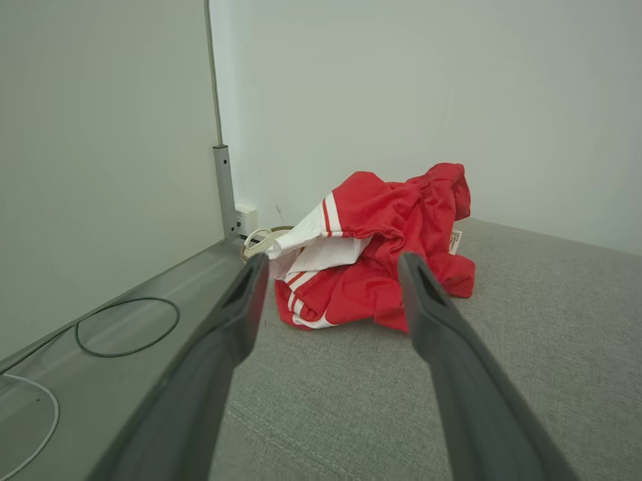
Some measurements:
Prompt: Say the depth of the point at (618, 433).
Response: Close to 0.190 m.

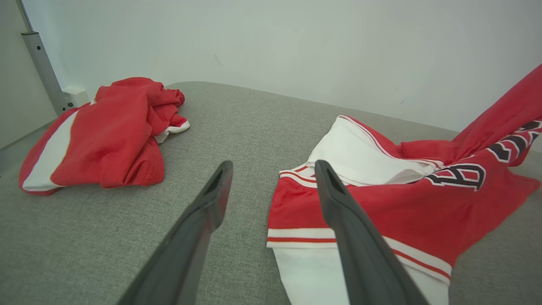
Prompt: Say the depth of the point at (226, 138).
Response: Close to 0.276 m.

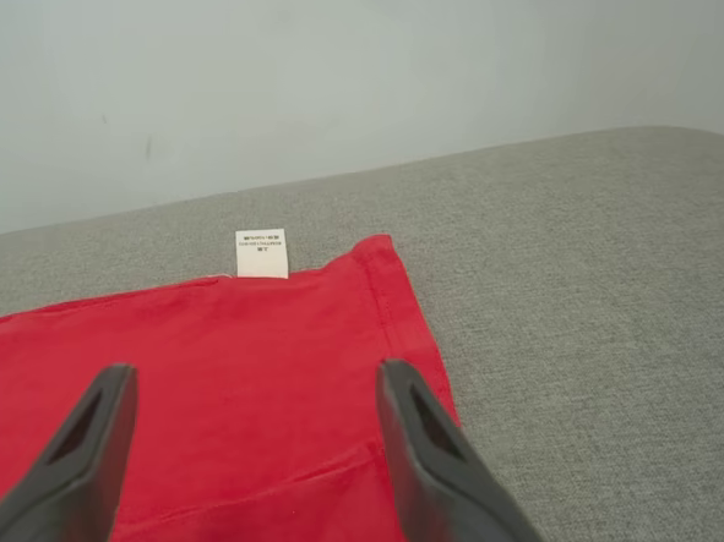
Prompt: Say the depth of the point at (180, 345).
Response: Close to 0.255 m.

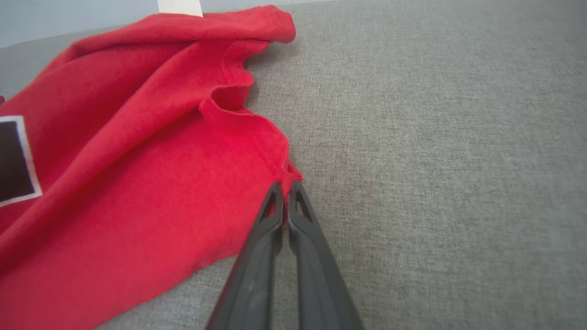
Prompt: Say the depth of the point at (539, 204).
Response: Close to 0.093 m.

